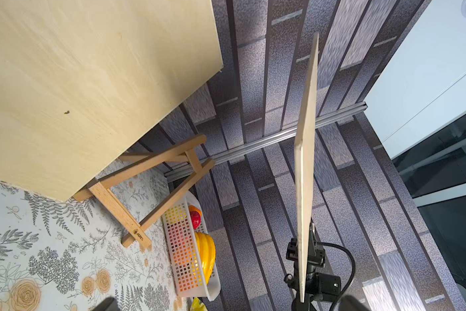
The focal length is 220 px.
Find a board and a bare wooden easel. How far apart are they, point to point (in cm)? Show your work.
Board: at (48, 68), depth ≈ 19.6 cm
Bare wooden easel: at (181, 152), depth ≈ 48.3 cm
Difference across the image ≈ 7.0 cm
Depth difference = 48.3 - 19.6 = 28.7 cm
Straight-line distance = √(difference across the image² + depth difference²) = √(7.0² + 28.7²) = 29.5 cm
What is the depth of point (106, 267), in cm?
42.9
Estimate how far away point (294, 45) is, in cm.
58.3
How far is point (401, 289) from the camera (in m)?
0.818
